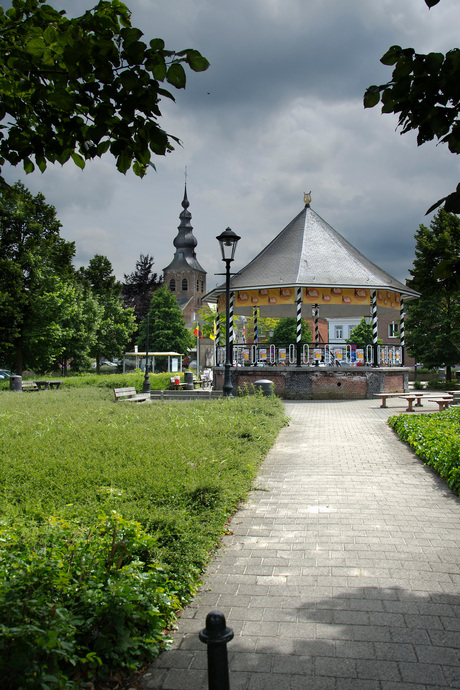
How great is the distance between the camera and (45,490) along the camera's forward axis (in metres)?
5.50

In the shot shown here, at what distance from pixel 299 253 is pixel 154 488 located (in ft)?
66.1

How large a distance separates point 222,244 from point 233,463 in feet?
29.7

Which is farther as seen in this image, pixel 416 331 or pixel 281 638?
pixel 416 331

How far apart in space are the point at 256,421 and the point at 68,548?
770cm

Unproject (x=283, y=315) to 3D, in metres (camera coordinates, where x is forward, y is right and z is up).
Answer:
(28.77, 2.75, 1.52)

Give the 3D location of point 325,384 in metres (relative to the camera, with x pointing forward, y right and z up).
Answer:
(22.12, 3.77, -1.56)

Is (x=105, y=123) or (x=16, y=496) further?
(x=16, y=496)

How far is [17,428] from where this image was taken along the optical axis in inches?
373

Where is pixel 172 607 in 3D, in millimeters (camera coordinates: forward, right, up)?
(3756, -386, -1760)

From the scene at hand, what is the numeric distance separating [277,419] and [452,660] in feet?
31.6

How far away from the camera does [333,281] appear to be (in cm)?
2281

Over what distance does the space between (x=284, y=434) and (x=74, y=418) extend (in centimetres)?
457

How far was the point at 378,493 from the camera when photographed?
726 cm

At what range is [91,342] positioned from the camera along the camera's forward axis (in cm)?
4209

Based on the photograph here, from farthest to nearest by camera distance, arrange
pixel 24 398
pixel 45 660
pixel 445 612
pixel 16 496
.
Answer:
pixel 24 398 → pixel 16 496 → pixel 445 612 → pixel 45 660

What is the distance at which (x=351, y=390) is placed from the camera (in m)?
22.1

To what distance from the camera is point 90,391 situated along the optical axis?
70.8 feet

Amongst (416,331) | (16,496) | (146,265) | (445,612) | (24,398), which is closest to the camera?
(445,612)

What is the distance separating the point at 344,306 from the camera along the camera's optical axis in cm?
2839

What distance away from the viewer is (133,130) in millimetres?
3922

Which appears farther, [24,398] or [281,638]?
[24,398]

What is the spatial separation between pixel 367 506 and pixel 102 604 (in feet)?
13.8
